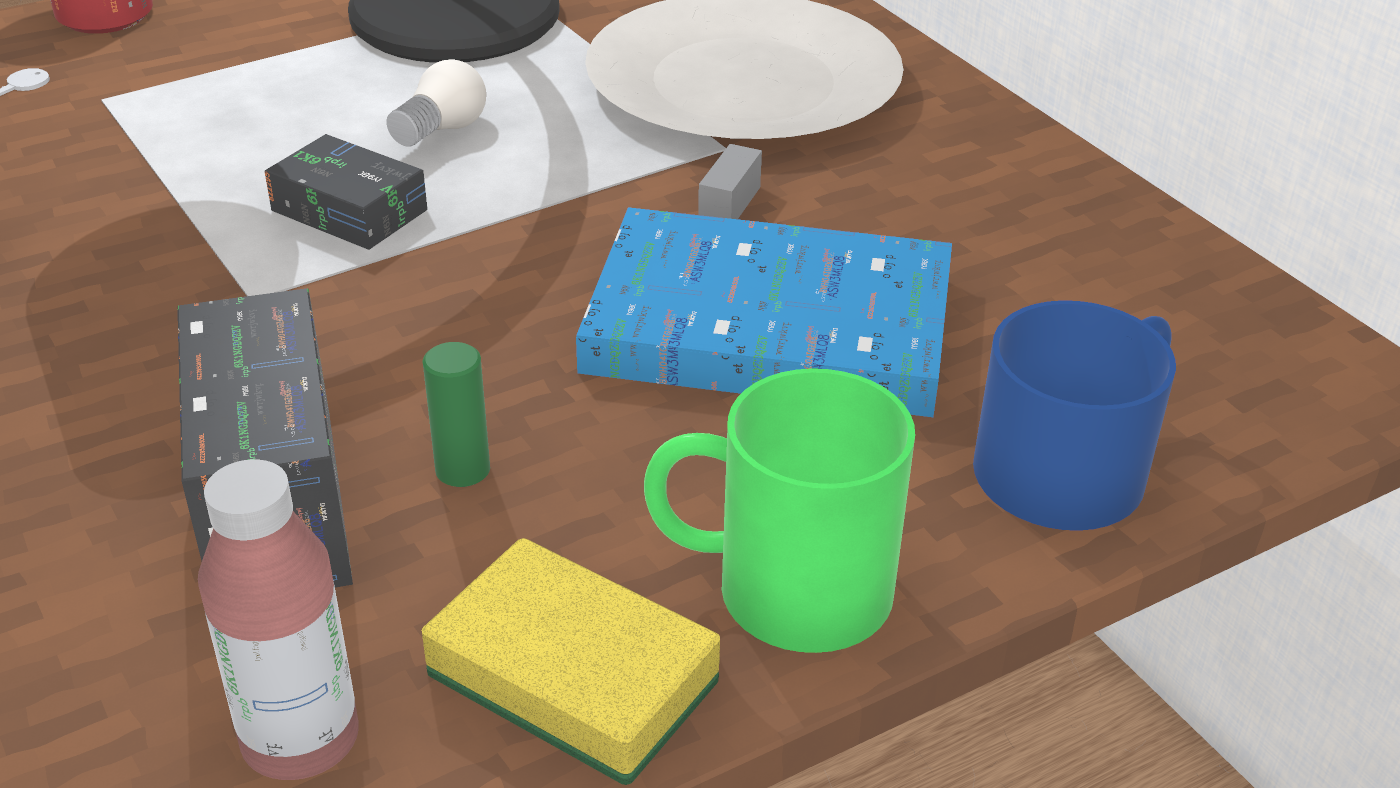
What's your best estimate of how long the bulb is? Measure in centimetres. Round it.
7 cm or so.
To grasp the mug @ (1066, 441), what opening width is needed? Measure in centimetres. Round it.
Close to 8 cm.
Is the bulb more than 1 cm in width? (yes/no)
Yes.
